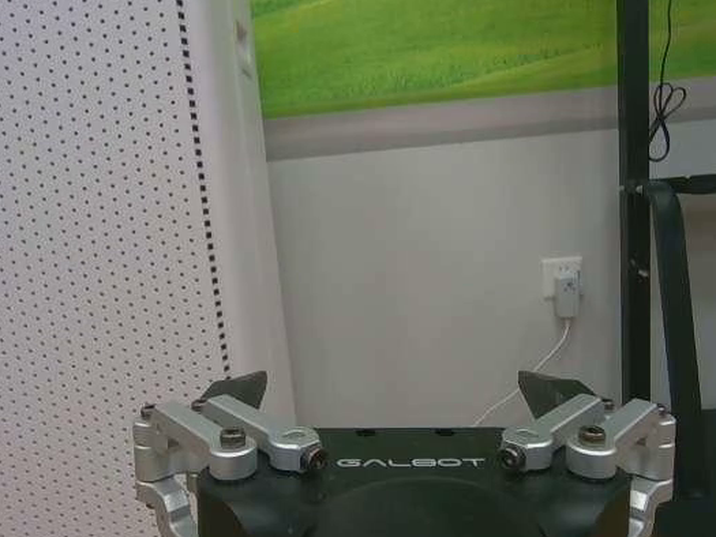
Of the two, the point at <352, 222> and the point at <214, 59>, which one is farther back? Reply in plain English. Answer: The point at <352, 222> is the farther one.
What's the camera depth reading for the point at <41, 115>, in m? Reply in plain English. Answer: Looks like 0.618 meters.
What's the range from the camera to the point at <531, 14>, in m? Reply in plain English. Answer: Roughly 1.036 meters from the viewpoint.
Work out how far the point at <347, 387> is from the camera's viewpoint. Use m. Reply in plain English. Answer: The camera is 1.189 meters from the point at <347, 387>.
Can you estimate how far the point at <344, 213> is from the point at <347, 387>, in m? Reply in plain English. Answer: Best guess: 0.384 meters.
How far is the point at <344, 213> from where the picture was taken, in m? Reply in plain English. Answer: It's roughly 1.119 meters from the lens.
Along the viewing direction, how far away is the point at <664, 62>, in m? Reply in plain English. Answer: It's 1.043 meters away.
